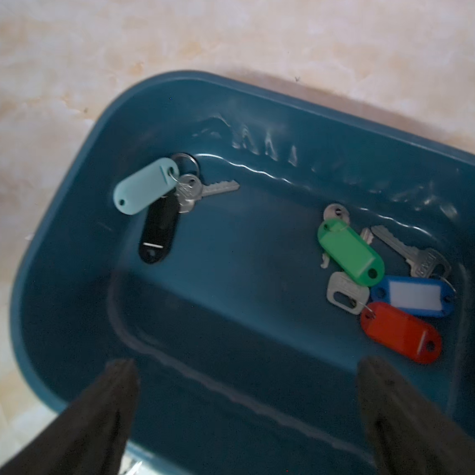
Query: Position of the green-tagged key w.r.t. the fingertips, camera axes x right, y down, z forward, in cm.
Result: (6.4, -3.7, 8.7)
